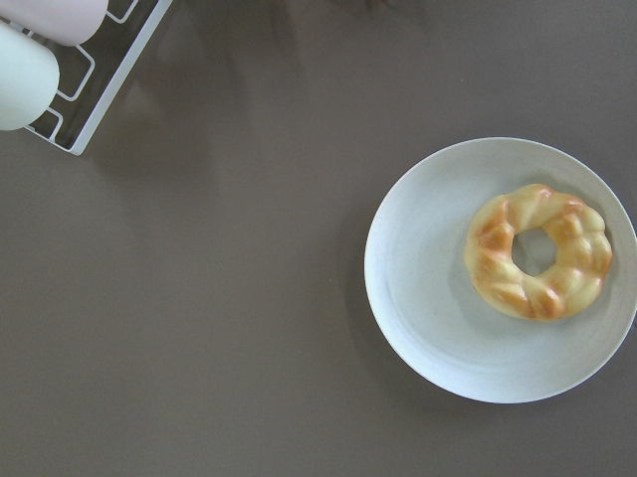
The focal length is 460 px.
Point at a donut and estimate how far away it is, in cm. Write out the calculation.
Pixel: (551, 295)
Edge pixels: (468, 229), (604, 278)
Size in pixels = sqrt((604 - 468)^2 + (278 - 229)^2) = 145 px
Real size: about 10.5 cm
Depth = focal length * real size / size in pixels = 460 * 10.5 / 145 = 33.3 cm
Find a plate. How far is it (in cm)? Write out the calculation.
Pixel: (490, 357)
Edge pixels: (500, 138), (500, 401)
Size in pixels = 401 - 138 = 263 px
Real size: about 20.2 cm
Depth = focal length * real size / size in pixels = 460 * 20.2 / 263 = 35.3 cm
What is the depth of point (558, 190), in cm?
36.5
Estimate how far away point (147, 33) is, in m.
0.432
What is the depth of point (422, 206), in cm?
37.6
